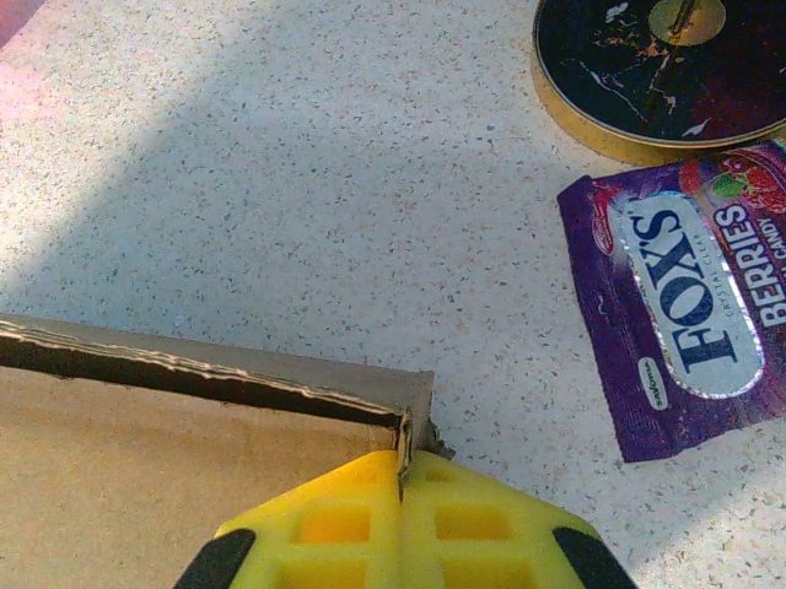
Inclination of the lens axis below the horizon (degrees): 69
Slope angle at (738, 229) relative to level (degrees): 6
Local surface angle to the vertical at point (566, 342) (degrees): 90
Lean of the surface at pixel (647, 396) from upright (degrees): 54
